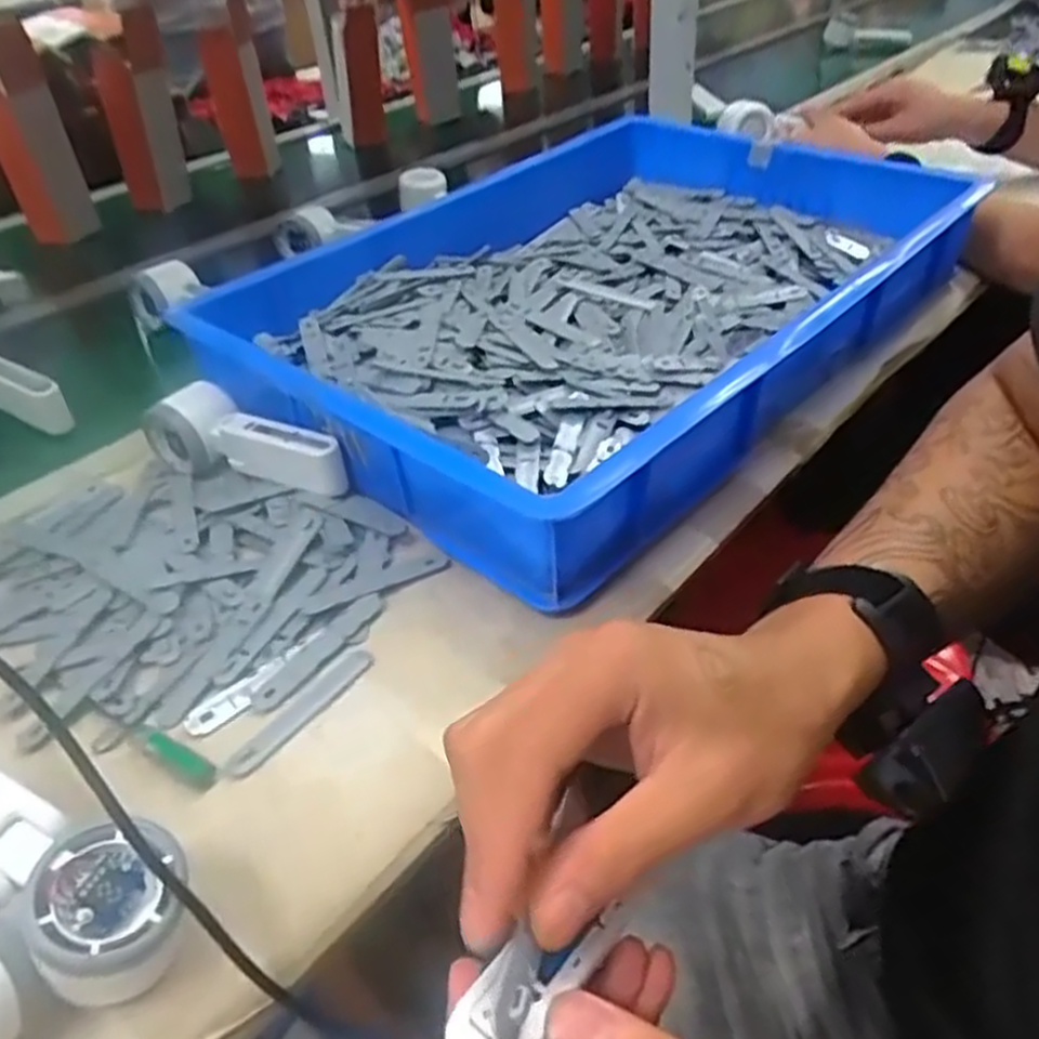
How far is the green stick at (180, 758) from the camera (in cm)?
42.0
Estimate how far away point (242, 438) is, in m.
0.582
